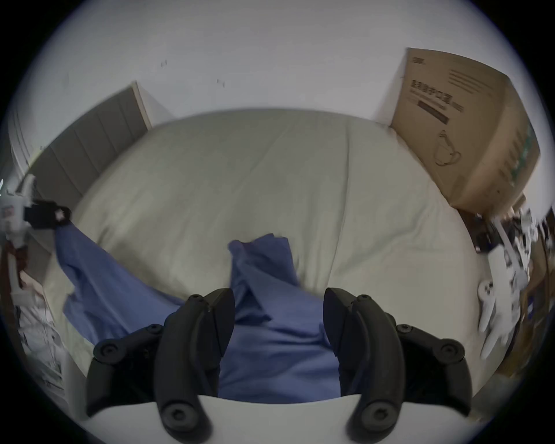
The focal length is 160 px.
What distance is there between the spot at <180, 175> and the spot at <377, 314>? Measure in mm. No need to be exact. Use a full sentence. Between the spot at <180, 175> and the spot at <377, 314>, the distance is 456 mm.
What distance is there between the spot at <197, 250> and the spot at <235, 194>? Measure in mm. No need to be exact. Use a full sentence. Between the spot at <197, 250> and the spot at <235, 194>, the distance is 132 mm.
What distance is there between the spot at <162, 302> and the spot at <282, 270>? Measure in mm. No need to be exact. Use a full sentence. Between the spot at <162, 302> and the spot at <282, 270>, the distance is 207 mm.
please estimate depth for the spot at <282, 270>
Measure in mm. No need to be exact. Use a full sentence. From the lens, the spot at <282, 270> is about 224 mm away.
